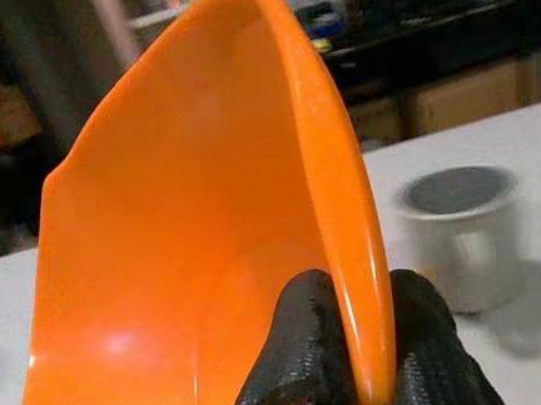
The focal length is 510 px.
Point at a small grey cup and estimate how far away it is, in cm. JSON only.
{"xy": [460, 238], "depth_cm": 31.9}
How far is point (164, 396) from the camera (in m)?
0.201
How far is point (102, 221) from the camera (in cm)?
19.9
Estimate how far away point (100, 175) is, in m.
0.189
